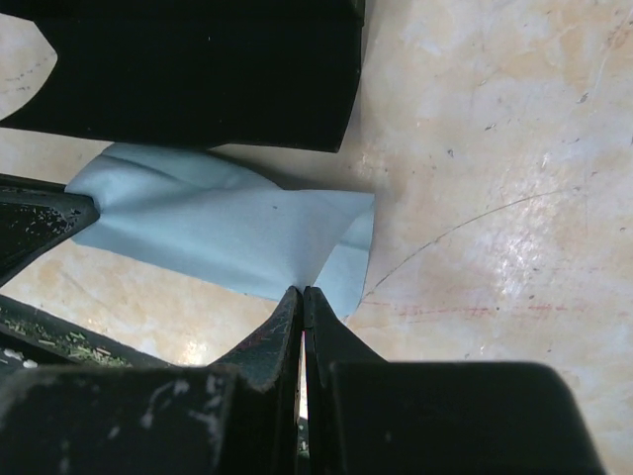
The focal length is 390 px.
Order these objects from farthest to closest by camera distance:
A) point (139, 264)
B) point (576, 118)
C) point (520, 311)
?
point (139, 264) → point (520, 311) → point (576, 118)

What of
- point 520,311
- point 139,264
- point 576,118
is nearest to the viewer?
point 576,118

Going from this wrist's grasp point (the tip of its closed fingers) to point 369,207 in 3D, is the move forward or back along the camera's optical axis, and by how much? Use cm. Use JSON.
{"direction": "forward", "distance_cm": 2.2}

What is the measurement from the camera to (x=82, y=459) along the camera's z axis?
2.9 centimetres

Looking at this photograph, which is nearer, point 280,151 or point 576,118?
point 576,118

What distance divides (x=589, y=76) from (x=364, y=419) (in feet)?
0.55

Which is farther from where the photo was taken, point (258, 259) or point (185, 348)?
point (185, 348)

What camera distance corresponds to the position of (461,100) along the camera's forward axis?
15.6cm

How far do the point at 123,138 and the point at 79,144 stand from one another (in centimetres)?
7.3

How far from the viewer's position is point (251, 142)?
0.496ft

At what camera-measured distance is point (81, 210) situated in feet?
0.54

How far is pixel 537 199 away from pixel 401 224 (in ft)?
0.18

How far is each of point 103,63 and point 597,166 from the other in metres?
0.22

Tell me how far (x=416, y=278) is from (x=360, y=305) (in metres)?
0.03

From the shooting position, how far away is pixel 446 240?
0.17 meters

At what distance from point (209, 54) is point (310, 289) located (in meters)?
0.11

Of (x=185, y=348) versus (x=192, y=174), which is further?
(x=185, y=348)

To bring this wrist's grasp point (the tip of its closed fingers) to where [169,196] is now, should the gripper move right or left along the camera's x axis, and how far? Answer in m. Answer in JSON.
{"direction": "left", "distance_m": 0.060}

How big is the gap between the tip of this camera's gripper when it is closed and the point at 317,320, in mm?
43

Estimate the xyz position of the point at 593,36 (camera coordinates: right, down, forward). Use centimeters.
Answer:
(10.1, -7.4, 13.9)

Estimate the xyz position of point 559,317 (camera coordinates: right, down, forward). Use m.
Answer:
(0.105, 0.033, 0.166)

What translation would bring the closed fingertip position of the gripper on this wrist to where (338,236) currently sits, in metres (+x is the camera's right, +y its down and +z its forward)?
(0.013, -0.022, 0.014)

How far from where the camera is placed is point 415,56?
0.16 metres

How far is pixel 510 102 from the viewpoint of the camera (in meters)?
0.15

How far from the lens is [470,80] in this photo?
0.502 feet

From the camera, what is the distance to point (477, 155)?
0.16 m

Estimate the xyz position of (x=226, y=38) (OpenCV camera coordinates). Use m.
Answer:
(-0.039, -0.088, 0.167)
